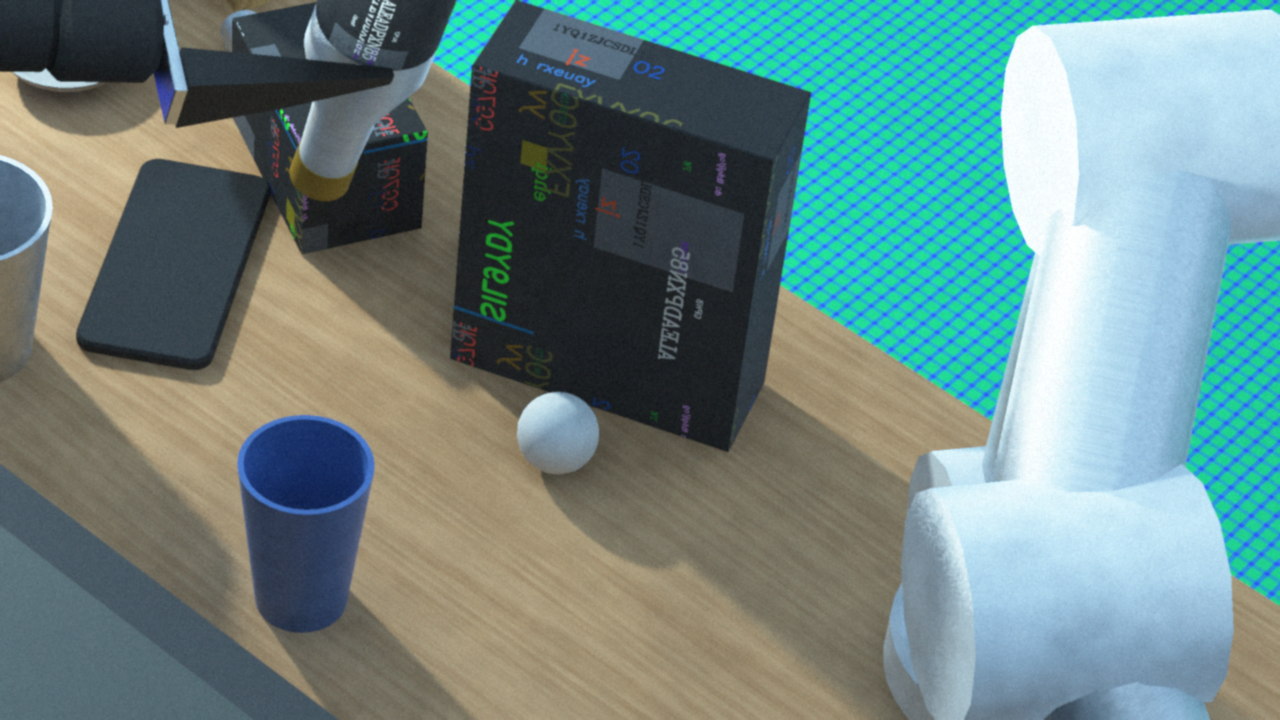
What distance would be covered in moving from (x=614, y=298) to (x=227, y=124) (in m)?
0.312

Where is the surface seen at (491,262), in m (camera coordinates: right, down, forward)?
(-0.077, -0.051, 1.892)

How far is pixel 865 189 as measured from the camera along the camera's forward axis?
9.831 feet

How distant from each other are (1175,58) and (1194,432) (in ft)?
4.389

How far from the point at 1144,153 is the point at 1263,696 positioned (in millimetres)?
428

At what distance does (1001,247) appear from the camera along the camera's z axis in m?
2.961

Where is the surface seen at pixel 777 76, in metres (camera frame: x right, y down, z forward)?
(0.117, -0.241, 3.089)

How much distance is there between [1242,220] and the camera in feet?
5.047

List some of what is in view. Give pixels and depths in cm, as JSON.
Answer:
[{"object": "bottle", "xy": [355, 114], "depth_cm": 170.1}, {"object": "phone", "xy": [174, 264], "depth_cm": 197.4}]

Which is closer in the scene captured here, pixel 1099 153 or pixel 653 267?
pixel 1099 153

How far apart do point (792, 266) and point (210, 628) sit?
5.603ft

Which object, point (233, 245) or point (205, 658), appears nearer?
point (205, 658)

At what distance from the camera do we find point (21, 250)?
1838 millimetres

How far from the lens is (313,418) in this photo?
1776mm

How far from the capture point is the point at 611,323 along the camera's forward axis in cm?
188.9

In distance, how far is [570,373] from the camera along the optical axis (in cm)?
192.5

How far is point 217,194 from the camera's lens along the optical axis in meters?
2.016

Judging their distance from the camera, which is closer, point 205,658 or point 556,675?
point 205,658
